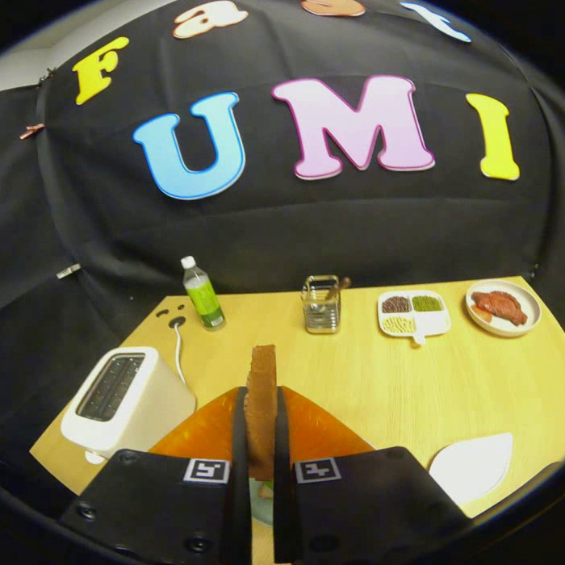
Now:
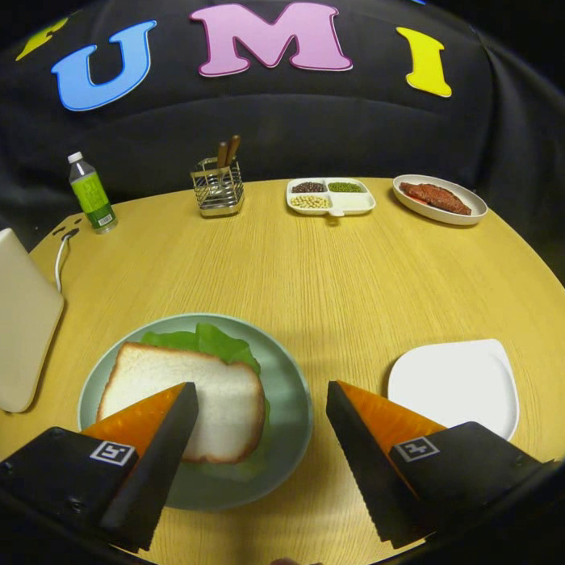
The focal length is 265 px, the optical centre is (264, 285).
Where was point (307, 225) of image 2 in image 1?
[395, 347]
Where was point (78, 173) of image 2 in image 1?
[193, 277]
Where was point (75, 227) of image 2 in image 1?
[180, 314]
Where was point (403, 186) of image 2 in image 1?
[474, 297]
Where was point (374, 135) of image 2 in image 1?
[451, 238]
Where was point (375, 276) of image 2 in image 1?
[442, 397]
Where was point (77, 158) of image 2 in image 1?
[191, 264]
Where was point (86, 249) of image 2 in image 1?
[201, 346]
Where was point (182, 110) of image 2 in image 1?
[280, 215]
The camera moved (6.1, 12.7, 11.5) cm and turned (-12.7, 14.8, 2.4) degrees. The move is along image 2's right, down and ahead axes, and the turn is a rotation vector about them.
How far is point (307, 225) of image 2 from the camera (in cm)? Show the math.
In image 1: (395, 347)
Lens distortion: too large to triangulate
Estimated depth ≈ 40.8 cm
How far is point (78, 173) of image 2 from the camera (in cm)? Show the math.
In image 1: (193, 277)
Lens distortion: too large to triangulate
Estimated depth ≈ 39.5 cm
